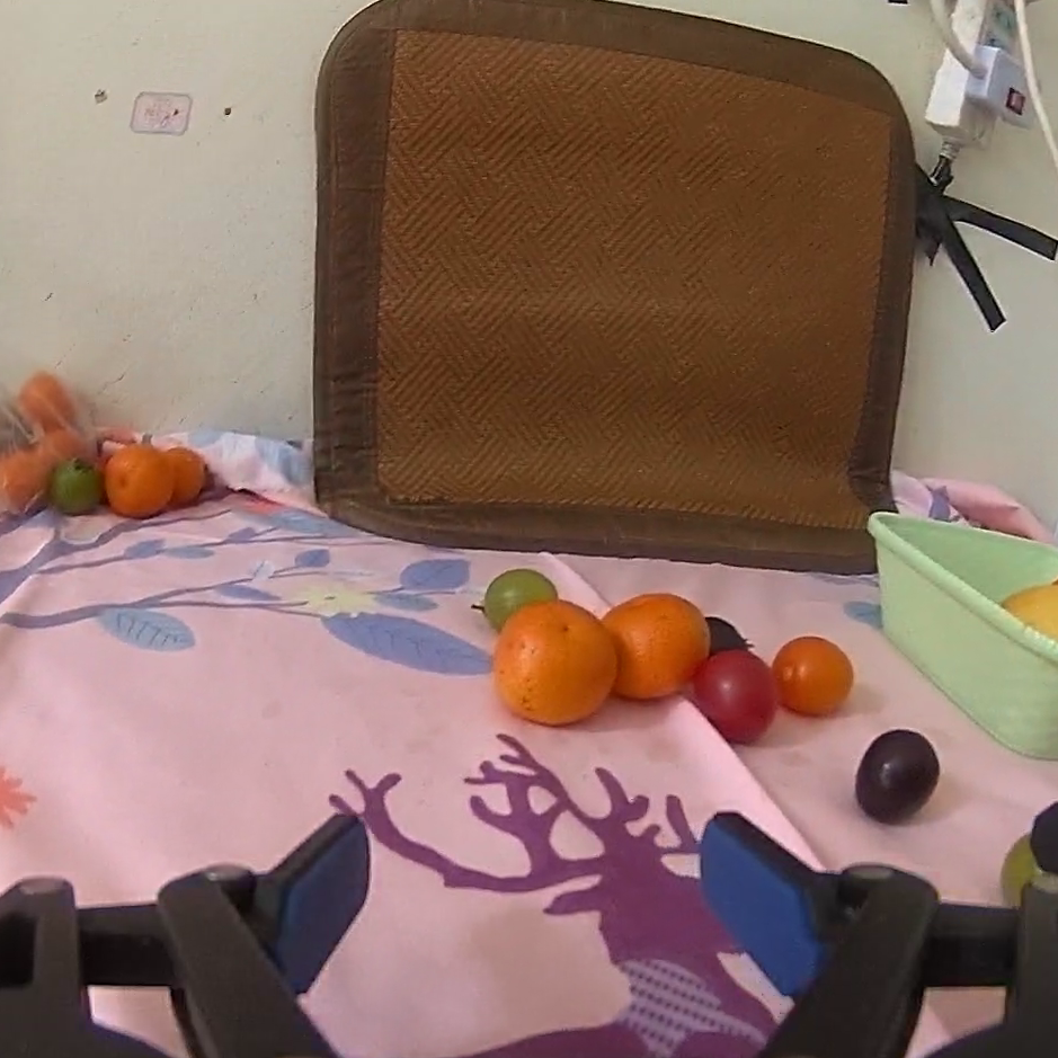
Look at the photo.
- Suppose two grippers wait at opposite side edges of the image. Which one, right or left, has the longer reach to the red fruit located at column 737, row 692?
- left
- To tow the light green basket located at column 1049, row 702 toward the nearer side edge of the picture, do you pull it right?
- yes
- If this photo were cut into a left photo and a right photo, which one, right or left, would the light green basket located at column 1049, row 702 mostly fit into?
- right
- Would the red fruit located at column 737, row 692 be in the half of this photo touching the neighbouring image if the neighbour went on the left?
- no
